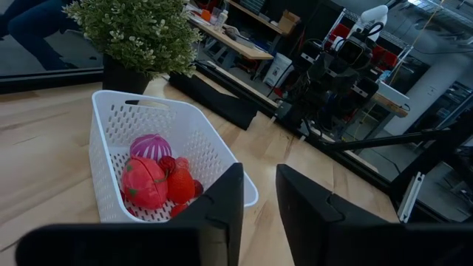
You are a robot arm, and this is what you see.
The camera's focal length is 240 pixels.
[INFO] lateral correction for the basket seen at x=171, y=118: Left
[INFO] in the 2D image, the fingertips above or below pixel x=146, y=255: Above
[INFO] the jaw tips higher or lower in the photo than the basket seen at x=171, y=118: Lower
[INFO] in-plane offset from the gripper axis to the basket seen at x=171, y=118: 0.110 meters to the left, 0.043 meters down
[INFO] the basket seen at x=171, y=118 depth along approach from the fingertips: 0.249 meters
